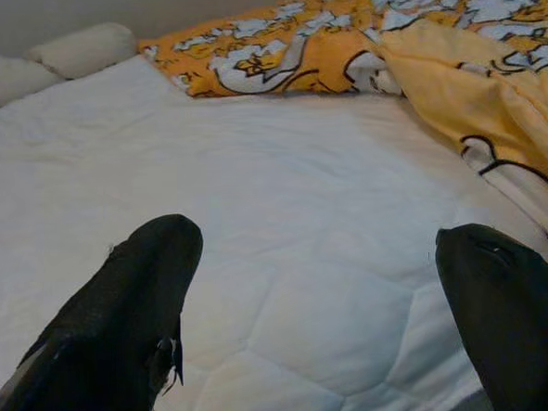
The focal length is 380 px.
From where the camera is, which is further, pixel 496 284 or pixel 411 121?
pixel 411 121

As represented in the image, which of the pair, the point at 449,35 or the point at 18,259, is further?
the point at 449,35

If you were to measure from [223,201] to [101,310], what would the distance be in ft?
1.354

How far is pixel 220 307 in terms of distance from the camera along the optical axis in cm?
34.9

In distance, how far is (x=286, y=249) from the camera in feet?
1.265

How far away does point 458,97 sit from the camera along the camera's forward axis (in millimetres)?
405

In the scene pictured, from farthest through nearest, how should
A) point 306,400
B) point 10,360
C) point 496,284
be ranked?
point 10,360
point 306,400
point 496,284

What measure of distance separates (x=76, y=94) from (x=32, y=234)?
0.620m

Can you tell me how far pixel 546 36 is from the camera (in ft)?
1.984

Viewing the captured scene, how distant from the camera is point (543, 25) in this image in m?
0.639

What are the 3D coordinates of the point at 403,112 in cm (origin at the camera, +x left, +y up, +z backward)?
(-18.4, 13.1, -53.4)

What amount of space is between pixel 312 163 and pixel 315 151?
0.091 ft

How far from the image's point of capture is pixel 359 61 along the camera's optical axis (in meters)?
0.570

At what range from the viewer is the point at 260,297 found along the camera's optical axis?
0.349m

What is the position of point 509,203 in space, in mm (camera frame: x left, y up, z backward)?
(-233, 2, -369)

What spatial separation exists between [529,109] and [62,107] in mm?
970

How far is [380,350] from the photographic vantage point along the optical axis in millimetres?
317

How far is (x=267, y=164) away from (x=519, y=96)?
0.295 m

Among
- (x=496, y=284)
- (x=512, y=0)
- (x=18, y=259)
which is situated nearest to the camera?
(x=496, y=284)

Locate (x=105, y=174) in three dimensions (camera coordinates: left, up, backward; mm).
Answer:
(264, 48, -601)

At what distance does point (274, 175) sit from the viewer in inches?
19.33

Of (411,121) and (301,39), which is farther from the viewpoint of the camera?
(301,39)

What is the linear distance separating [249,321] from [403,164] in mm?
256
